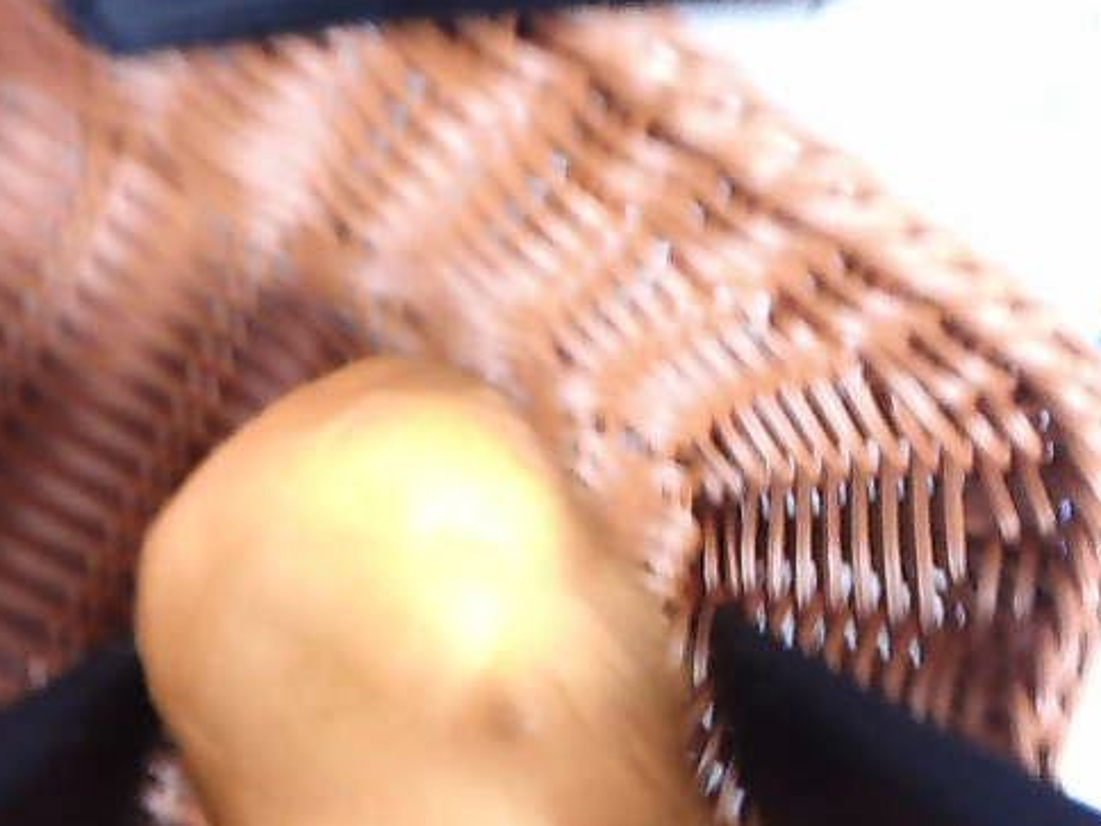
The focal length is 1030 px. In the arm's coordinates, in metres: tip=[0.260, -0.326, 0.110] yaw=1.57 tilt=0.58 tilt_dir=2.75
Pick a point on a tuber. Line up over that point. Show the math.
Tuber: pixel (426, 663)
Where the gripper would land: (441, 643)
Offset right in the image ≈ -0.011 m
Offset up in the image ≈ -0.001 m
Image right, in the arm's axes = (cos(yaw), sin(yaw)) = (cos(1.57), sin(1.57)) = (0.001, 1.000)
Image up, in the arm's axes = (-sin(yaw), cos(yaw)) = (-1.000, 0.001)
Move = offset right × image right + offset up × image up = -0.011 × (0.001, 1.000) + (-0.001) × (-1.000, 0.001) = (0.001, -0.011) m
Goal = tip + move = (0.260, -0.326) + (0.001, -0.011) = (0.261, -0.337) m
Length of the move = √(0.001² + (-0.011)²) = 0.011 m
Lined up to begin with (within 0.02 m)? 0.011 < 0.02, so yes
